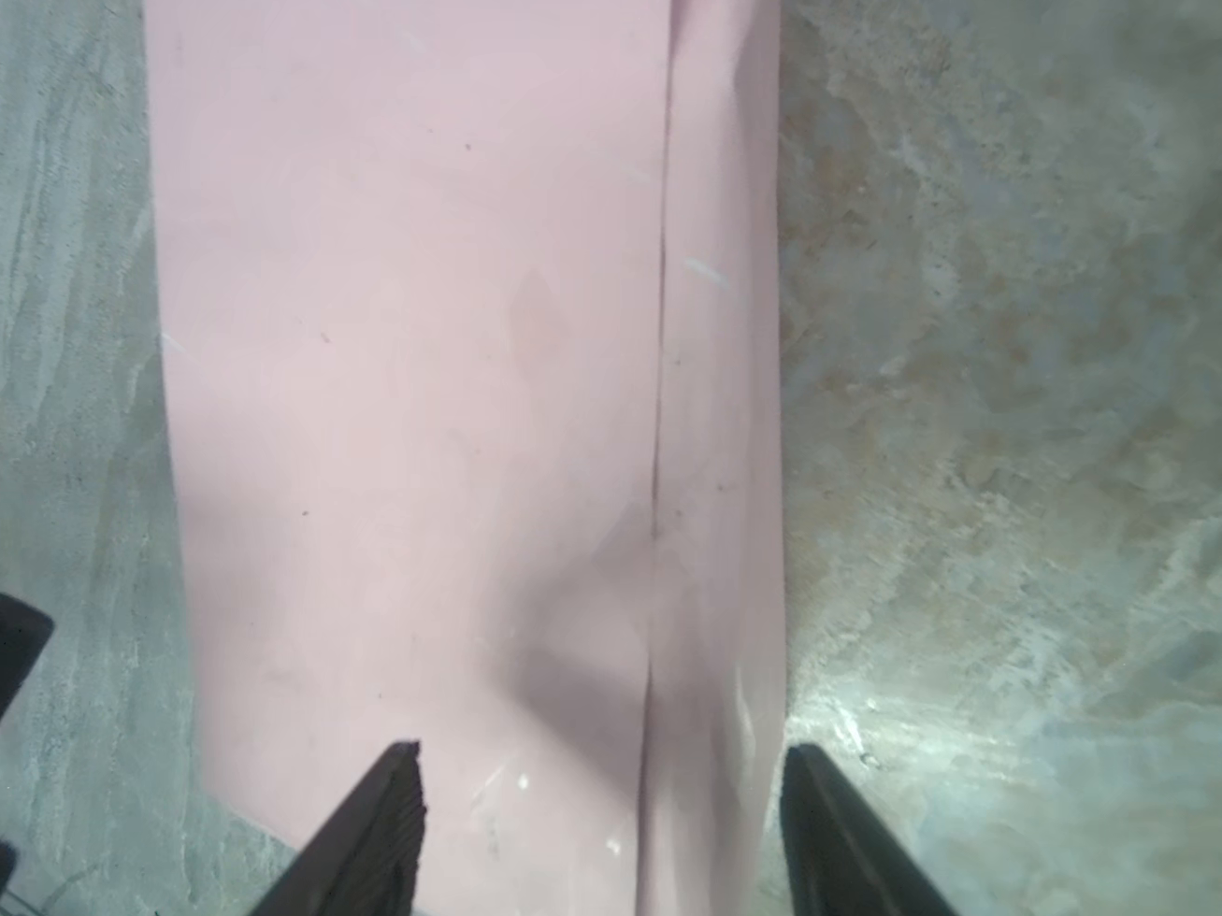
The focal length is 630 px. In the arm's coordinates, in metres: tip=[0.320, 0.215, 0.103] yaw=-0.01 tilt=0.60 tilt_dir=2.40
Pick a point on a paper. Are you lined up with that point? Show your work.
Paper: pixel (459, 56)
Going straight down, the gripper lands at: (743, 588)
Gap right in the image ≈ -0.034 m
Gap up in the image ≈ 0.110 m
Image right, in the arm's axes = (cos(yaw), sin(yaw)) = (cos(-0.01), sin(-0.01)) = (1.000, -0.010)
Image up, in the arm's axes = (-sin(yaw), cos(yaw)) = (0.010, 1.000)
Move = gap right * image right + gap up * image up = -0.034 * (1.000, -0.010) + 0.110 * (0.010, 1.000) = (-0.033, 0.110) m
Target = tip + move = (0.320, 0.215) + (-0.033, 0.110) = (0.287, 0.325) m
Distance to move = sqrt((-0.033)^2 + 0.110^2) = 0.115 m
Lined up (within 0.02 m)? 0.115 >= 0.02, so no
